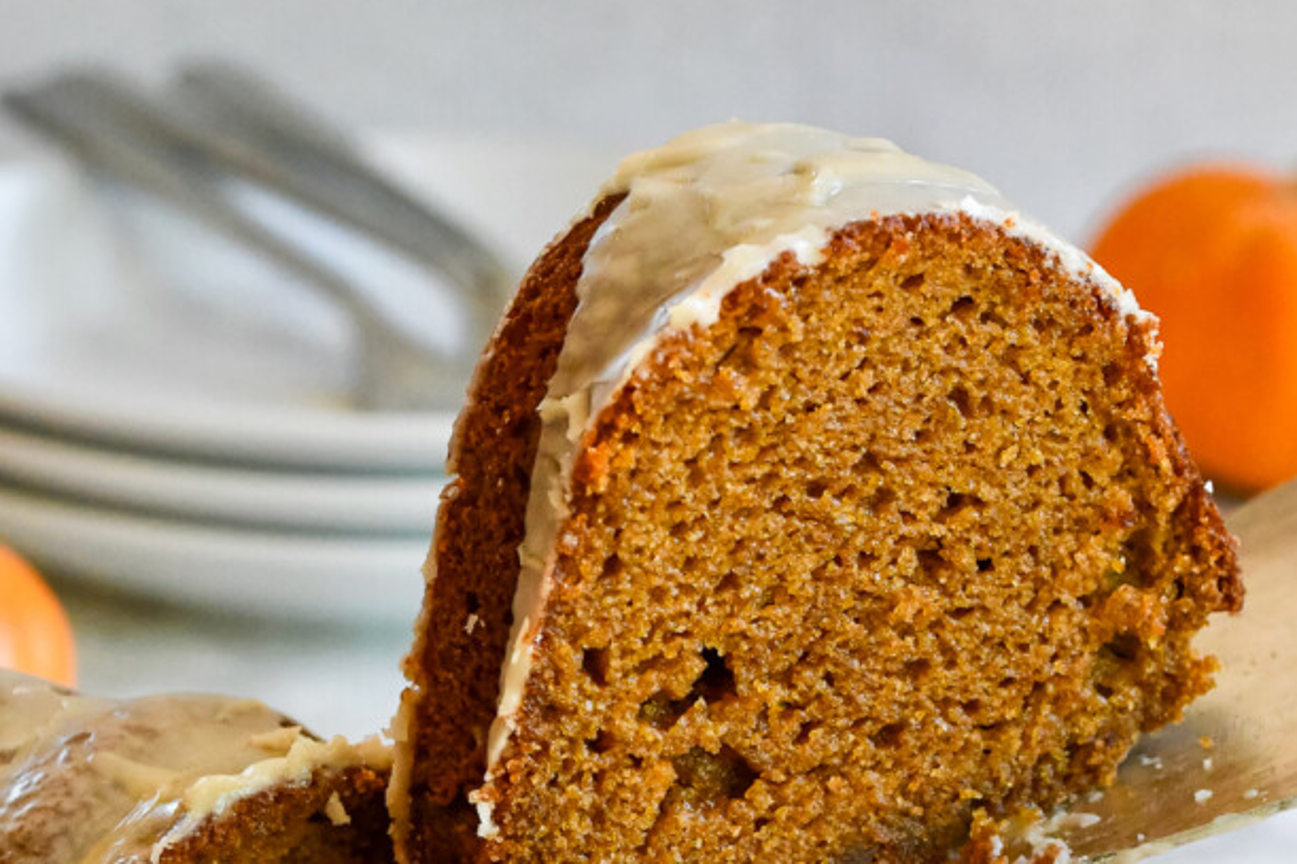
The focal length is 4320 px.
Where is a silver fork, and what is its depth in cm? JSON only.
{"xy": [206, 198], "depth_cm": 86.0}
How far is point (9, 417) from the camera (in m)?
0.76
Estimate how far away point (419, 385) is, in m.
0.83
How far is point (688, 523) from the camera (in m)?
0.51
